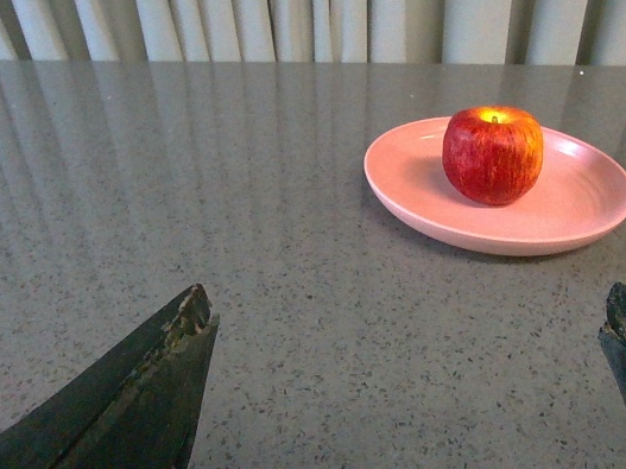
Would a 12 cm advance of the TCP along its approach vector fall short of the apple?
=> Yes.
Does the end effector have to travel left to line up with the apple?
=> No.
